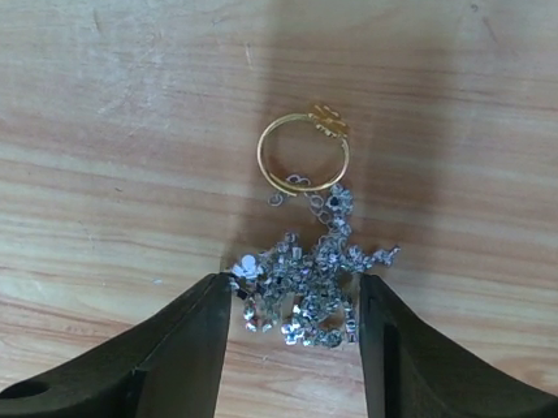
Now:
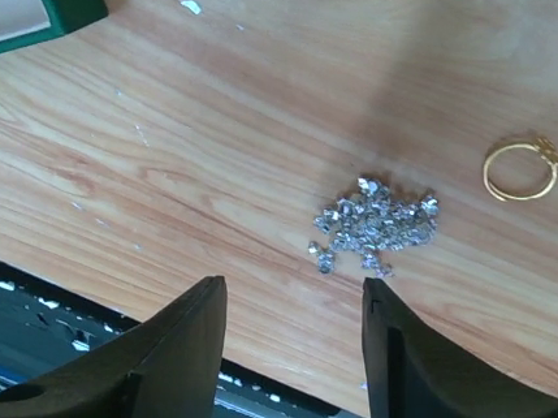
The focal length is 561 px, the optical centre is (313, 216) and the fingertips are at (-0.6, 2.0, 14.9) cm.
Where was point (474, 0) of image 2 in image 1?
out of view
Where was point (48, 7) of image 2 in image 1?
out of view
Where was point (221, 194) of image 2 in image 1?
out of view
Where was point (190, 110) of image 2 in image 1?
out of view
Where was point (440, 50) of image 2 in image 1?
[154, 12]
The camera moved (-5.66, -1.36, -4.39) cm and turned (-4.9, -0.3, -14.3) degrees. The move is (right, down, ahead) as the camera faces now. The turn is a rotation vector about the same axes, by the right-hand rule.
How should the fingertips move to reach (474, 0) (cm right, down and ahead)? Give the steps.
Match in image 1: out of view, so can't triangulate
Estimated depth ≈ 15.1 cm
Right of the camera = (x − centre x) × depth / focal length = (474 − 313) × 15.1 / 561 = 4.3 cm
Down from the camera = (y − centre y) × depth / focal length = (0 − 216) × 15.1 / 561 = -5.8 cm
Offset = (right, down, depth) − fingertips = (4.3, -5.8, 15.1) − (-0.6, 2.0, 14.9) = (4.9, -7.8, 0.2) cm
Between the fingers? no
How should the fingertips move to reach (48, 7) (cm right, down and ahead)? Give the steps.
Match in image 1: out of view, so can't triangulate
Estimated depth ≈ 14.8 cm
Right of the camera = (x − centre x) × depth / focal length = (48 − 313) × 14.8 / 561 = -7.0 cm
Down from the camera = (y − centre y) × depth / focal length = (7 − 216) × 14.8 / 561 = -5.5 cm
Offset = (right, down, depth) − fingertips = (-7.0, -5.5, 14.8) − (-0.6, 2.0, 14.9) = (-6.4, -7.5, -0.1) cm
Between the fingers? no
